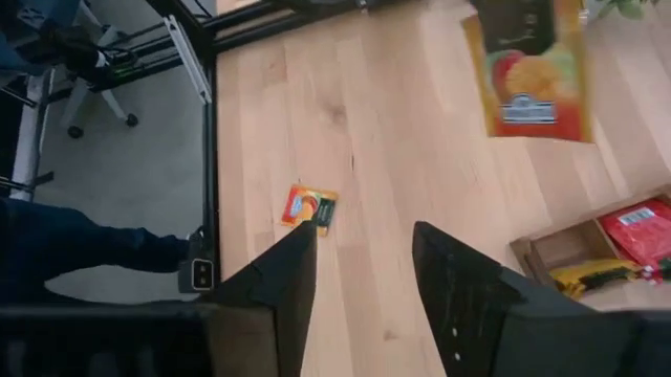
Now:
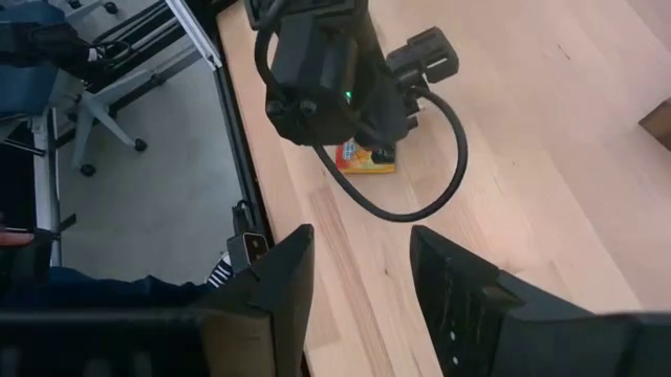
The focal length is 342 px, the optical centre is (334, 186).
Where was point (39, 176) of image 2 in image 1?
[25, 126]
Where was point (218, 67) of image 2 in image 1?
[208, 102]
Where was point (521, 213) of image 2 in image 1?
[410, 293]
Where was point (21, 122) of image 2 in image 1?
[19, 75]
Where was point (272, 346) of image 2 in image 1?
on the gripper
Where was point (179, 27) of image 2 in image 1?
[182, 57]
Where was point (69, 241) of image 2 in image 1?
[42, 196]
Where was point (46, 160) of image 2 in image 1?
[35, 112]
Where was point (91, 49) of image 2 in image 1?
[101, 54]
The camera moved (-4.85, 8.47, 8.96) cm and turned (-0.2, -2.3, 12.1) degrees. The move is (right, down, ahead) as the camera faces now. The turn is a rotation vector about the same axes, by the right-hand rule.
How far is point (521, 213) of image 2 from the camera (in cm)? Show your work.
Same point in image 1: (410, 293)
Lens distortion: small
Without the rotation = (410, 293) rotated by (0.2, 2.3, -12.1) degrees = (445, 273)
Disparity in x = 445 - 521 = -76 px
Pixels from centre = 445 - 334 = 111 px
Depth = (focal length · move right - pixels from centre · move ahead) / disparity = (342 · (-4.85) - 111 · 8.96) / (-76) = (-1658.7 - 994.56) / (-76) = -2653.26 / (-76) = 34.9 cm
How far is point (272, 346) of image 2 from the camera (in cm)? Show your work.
Same point in image 1: it moves with the camera, so can't triangulate
Depth by eye ≈ 6.2 cm
